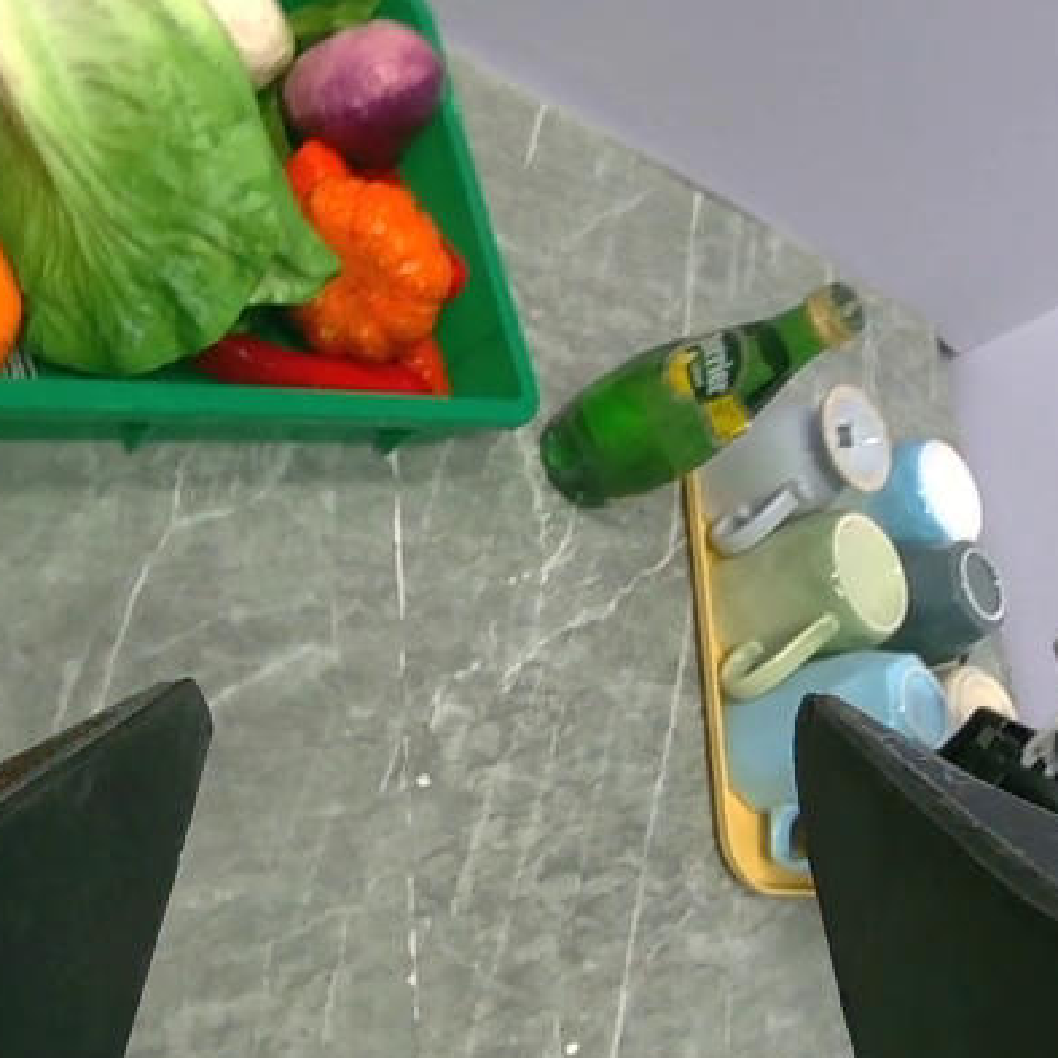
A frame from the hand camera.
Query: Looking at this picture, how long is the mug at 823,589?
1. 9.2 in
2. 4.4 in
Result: 2.
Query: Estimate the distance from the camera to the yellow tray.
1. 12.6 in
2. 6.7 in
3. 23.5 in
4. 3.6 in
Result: 3.
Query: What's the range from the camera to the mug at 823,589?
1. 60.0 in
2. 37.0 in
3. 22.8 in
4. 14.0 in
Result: 3.
